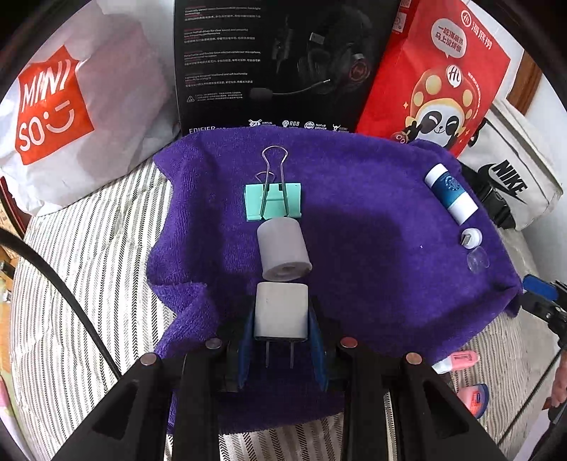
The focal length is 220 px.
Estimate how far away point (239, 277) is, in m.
0.136
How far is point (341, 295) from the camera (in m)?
0.140
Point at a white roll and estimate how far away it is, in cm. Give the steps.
Pixel: (284, 255)
Edge pixels: (259, 252), (305, 246)
Size in pixels = √((305 - 259)² + (252 - 246)²) = 46 px
Actual size ≈ 2.7 cm
Depth = focal length · actual size / size in pixels = 220 · 2.7 / 46 = 12.9 cm
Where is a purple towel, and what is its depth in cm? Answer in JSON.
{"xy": [390, 272], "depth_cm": 15.4}
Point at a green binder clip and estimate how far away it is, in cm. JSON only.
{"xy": [266, 200], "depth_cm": 15.4}
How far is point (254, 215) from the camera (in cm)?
15.6
